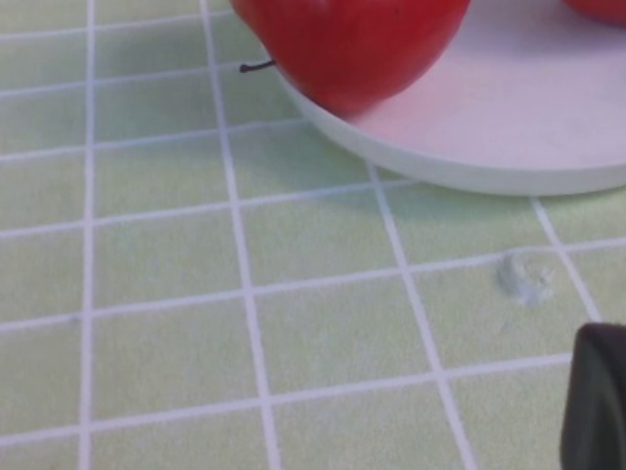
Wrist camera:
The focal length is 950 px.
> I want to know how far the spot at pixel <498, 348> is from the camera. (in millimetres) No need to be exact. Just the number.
272
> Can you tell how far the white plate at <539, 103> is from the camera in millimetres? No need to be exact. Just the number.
347
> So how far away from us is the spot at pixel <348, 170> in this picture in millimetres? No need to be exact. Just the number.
328
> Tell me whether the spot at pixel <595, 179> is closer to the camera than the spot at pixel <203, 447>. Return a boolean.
false
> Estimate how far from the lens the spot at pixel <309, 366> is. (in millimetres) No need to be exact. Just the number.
270
